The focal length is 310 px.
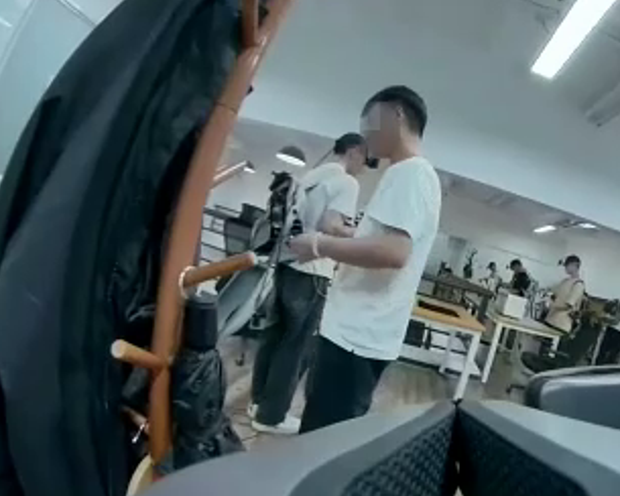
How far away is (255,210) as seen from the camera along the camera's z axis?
9.559ft

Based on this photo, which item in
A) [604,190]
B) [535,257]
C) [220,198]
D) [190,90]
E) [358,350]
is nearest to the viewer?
[190,90]

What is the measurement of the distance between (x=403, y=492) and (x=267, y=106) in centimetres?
426.2

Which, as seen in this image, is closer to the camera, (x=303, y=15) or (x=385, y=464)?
(x=385, y=464)

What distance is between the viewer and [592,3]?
0.954 metres

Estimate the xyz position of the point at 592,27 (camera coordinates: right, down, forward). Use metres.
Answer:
(1.550, -1.450, 1.089)

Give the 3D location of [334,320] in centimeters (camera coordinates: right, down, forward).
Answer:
(6.9, 22.8, 98.3)

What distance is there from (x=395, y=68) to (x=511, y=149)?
1.688m

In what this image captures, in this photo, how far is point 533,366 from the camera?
251.4 centimetres

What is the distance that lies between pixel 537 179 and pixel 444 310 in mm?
1972

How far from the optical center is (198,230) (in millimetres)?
391

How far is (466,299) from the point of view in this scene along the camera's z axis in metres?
3.200

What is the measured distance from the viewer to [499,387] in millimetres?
2679

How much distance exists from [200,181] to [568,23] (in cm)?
225.7

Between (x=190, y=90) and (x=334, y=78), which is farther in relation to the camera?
(x=334, y=78)

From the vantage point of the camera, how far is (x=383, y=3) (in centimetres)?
285.0

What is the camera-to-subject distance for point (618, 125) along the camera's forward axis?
2.286 m

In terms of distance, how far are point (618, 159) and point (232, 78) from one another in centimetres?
427.6

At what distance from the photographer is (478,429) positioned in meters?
0.074

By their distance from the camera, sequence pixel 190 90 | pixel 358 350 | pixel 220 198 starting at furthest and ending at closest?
pixel 220 198
pixel 358 350
pixel 190 90

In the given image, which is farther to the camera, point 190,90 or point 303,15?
point 303,15

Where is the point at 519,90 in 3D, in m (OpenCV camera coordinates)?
(2.245, -1.922, 2.746)

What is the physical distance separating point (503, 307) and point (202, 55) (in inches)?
139.65
